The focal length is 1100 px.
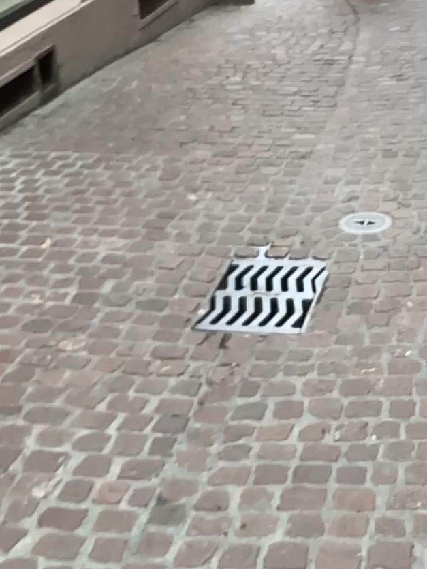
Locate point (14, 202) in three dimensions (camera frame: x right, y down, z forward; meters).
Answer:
(-0.83, -0.35, 4.69)

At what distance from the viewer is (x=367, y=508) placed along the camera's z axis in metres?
2.63

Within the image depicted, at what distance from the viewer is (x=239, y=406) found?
313 cm

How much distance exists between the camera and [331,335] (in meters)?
3.47

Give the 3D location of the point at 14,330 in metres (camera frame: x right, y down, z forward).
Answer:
(-0.64, 0.14, 3.66)

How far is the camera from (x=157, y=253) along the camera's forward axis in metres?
4.18

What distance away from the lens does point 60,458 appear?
9.71 feet

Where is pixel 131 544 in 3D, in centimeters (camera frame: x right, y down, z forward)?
(-18, 58, 262)

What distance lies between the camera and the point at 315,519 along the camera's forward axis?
8.59 ft

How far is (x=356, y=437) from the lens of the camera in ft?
9.55

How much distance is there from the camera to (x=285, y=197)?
181 inches

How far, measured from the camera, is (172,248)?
422 cm
